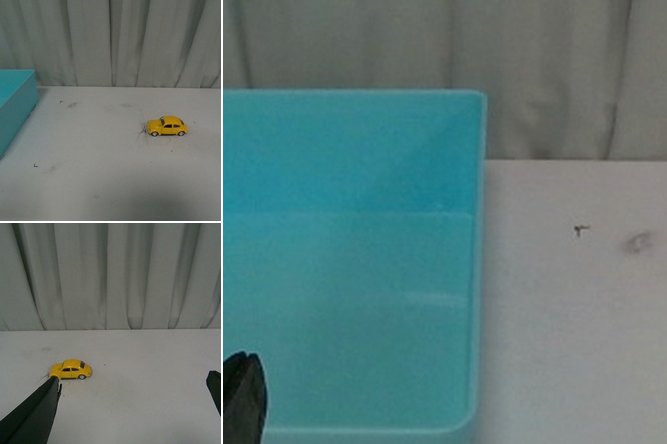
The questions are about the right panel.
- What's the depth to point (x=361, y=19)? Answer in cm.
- 59.1 centimetres.
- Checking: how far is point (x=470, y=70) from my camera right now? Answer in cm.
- 60.7 centimetres.
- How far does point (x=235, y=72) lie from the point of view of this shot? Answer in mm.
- 608 millimetres.
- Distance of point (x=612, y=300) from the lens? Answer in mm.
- 524 millimetres.
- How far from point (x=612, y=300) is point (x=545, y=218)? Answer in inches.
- 4.6 inches.
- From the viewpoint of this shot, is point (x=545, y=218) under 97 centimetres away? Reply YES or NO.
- YES.
